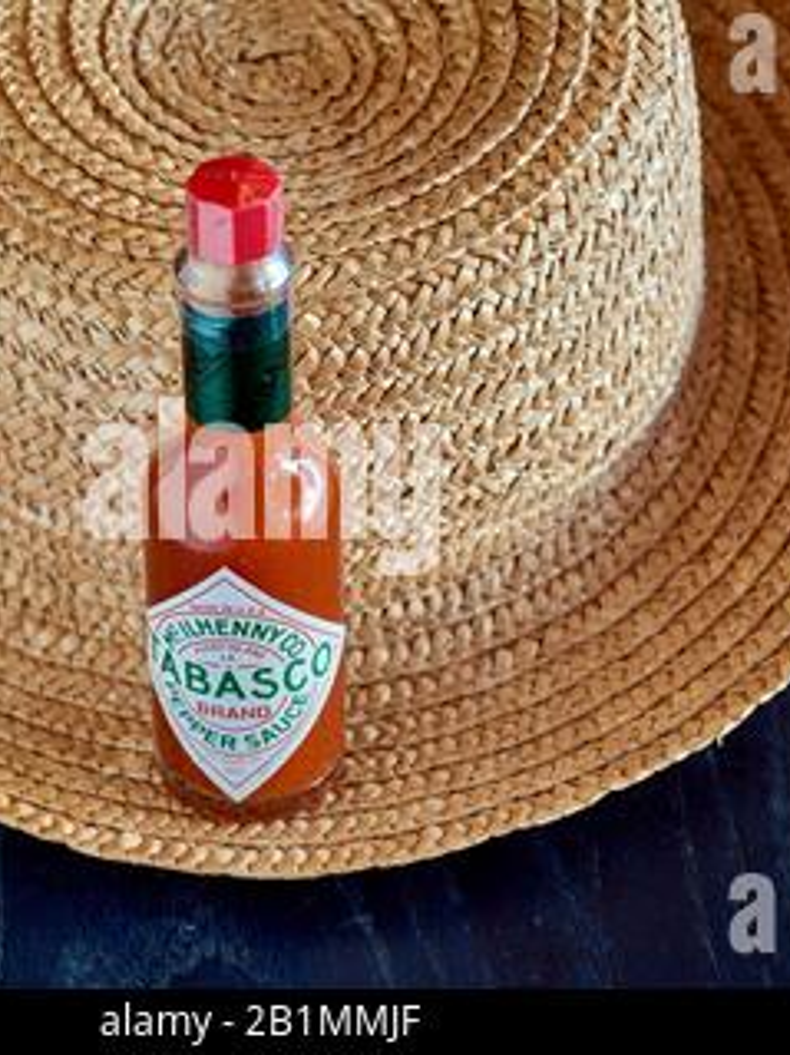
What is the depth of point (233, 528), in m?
1.148
